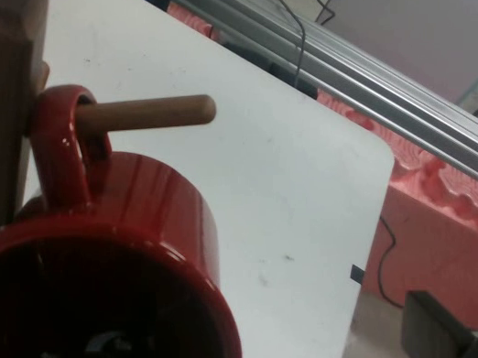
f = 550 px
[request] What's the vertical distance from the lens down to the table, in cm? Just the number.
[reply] 41.8
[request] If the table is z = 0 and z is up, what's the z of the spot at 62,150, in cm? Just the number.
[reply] 28.6
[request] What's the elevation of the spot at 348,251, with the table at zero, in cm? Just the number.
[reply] 0.0
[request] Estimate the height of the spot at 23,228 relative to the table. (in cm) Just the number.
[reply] 27.6
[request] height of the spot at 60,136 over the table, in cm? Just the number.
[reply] 28.8
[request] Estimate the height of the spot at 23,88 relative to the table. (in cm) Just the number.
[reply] 30.0
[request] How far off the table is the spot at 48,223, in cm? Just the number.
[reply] 27.9
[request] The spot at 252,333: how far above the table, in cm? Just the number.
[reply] 0.0
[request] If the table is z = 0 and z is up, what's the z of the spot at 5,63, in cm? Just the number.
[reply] 30.9
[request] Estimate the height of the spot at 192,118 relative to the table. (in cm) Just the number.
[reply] 30.9
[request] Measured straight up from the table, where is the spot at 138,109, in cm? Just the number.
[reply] 30.2
